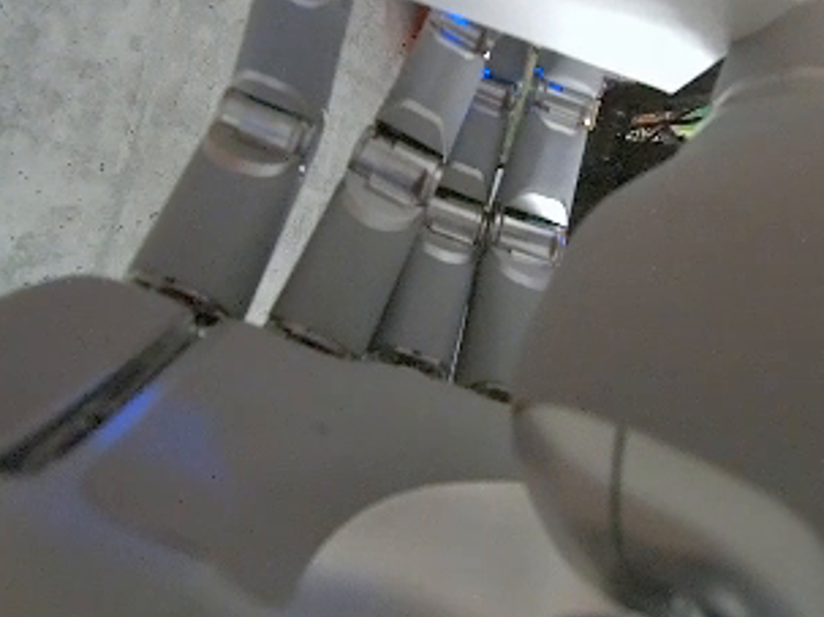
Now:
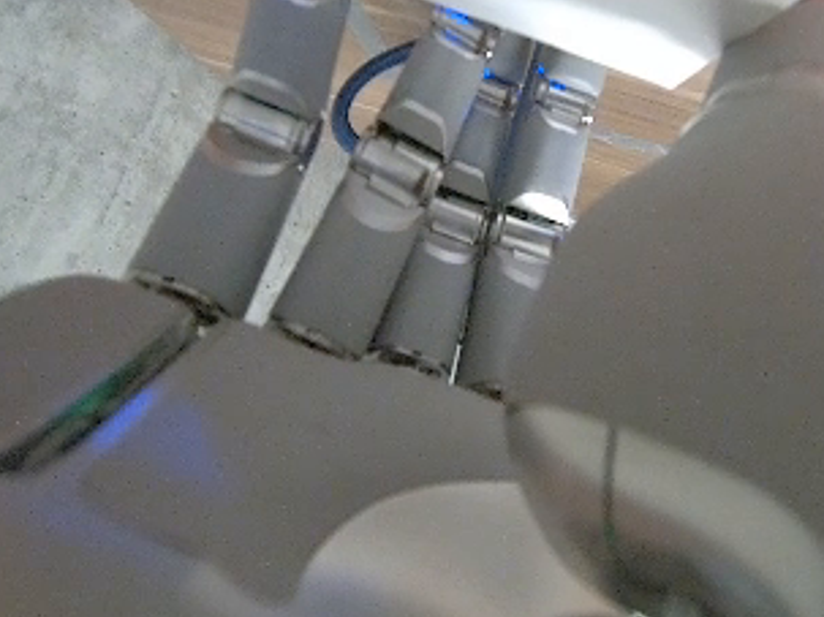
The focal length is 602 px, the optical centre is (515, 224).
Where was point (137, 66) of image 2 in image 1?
out of view
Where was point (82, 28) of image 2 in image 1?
out of view
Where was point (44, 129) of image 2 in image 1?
out of view
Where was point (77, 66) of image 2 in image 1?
out of view
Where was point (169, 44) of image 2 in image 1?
out of view
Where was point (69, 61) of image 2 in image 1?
out of view
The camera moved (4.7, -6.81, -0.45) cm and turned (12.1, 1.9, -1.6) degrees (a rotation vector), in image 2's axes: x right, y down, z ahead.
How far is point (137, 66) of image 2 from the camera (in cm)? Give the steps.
In image 1: out of view, so can't triangulate
Depth by eye ≈ 51.4 cm
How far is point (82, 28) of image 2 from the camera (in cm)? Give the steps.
In image 1: out of view, so can't triangulate
Depth by eye ≈ 45.7 cm
